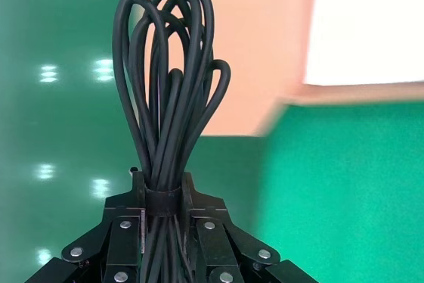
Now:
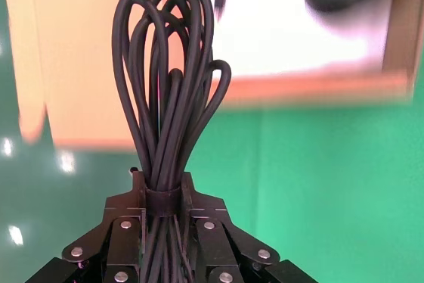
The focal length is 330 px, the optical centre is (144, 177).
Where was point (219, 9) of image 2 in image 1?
hidden
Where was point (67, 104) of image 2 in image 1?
hidden
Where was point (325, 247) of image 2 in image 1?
[423, 205]
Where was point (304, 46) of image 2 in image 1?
[418, 28]
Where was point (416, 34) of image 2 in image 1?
out of view
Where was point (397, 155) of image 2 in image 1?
out of view
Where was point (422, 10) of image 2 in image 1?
out of view
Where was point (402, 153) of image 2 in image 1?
out of view
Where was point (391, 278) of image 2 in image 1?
out of view
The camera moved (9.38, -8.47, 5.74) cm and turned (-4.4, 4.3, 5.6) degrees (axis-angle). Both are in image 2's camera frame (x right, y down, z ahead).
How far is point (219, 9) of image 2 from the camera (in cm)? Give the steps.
Same point in image 1: hidden, so can't triangulate
Depth ~ 28.6 cm
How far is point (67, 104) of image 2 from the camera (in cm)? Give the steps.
Same point in image 1: hidden, so can't triangulate
Depth ~ 40.3 cm
